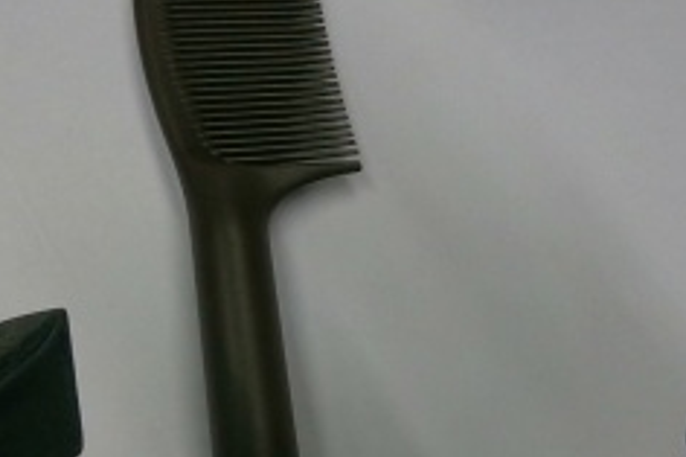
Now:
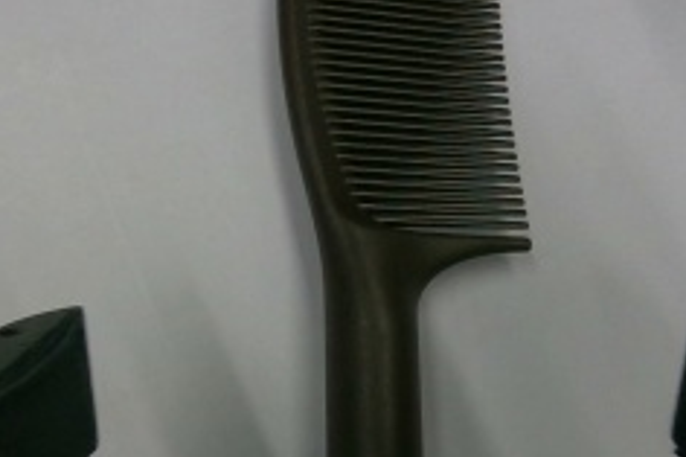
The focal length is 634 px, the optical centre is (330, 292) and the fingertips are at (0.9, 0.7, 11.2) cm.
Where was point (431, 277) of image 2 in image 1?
[277, 203]
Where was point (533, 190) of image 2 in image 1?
[363, 123]
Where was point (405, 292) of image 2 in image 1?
[255, 219]
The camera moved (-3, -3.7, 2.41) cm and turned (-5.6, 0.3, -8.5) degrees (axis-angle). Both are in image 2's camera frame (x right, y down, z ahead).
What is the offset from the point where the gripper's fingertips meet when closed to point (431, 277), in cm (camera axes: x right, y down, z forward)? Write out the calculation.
In image 1: (277, 203)
Lens distortion: small
Corrected for the turn = (277, 203) rotated by (5.6, -0.3, 8.5) degrees = (291, 132)
Shift in y = 132 − 277 = -145 px
Pixels from centre = 132 − 292 = -160 px
Depth = (focal length × move down − pixels from centre × move ahead) ÷ shift = (634 × (-3.7) − (-160) × 2.41) ÷ (-145) = (-2345.8 − (-385.6)) ÷ (-145) = -1960.2 ÷ (-145) = 13.5 cm
Right of the camera = (x − centre x) × depth ÷ focal length = (431 − 330) × 13.5 ÷ 634 = 2.2 cm
Down from the camera = (y − centre y) × depth ÷ focal length = (277 − 292) × 13.5 ÷ 634 = -0.3 cm
Offset = (right, down, depth) − fingertips = (2.2, -0.3, 13.5) − (0.9, 0.7, 11.2) = (1.3, -1.0, 2.3) cm
If I closed now, would that point be between the fingertips? no
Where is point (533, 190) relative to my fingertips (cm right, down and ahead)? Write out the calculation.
In image 1: (363, 123)
Lens distortion: small
Corrected for the turn = (363, 123) rotated by (5.6, -0.3, 8.5) degrees = (391, 62)
Shift in x = 391 − 533 = -142 px
Pixels from centre = 391 − 330 = 61 px
Depth = (focal length × move right − pixels from centre × move ahead) ÷ shift = (634 × (-3) − 61 × 2.41) ÷ (-142) = (-1902 − 147.01) ÷ (-142) = -2049.01 ÷ (-142) = 14.4 cm
Right of the camera = (x − centre x) × depth ÷ focal length = (533 − 330) × 14.4 ÷ 634 = 4.6 cm
Down from the camera = (y − centre y) × depth ÷ focal length = (190 − 292) × 14.4 ÷ 634 = -2.3 cm
Offset = (right, down, depth) − fingertips = (4.6, -2.3, 14.4) − (0.9, 0.7, 11.2) = (3.7, -3.0, 3.2) cm
If I closed now, would that point be between the fingertips? no
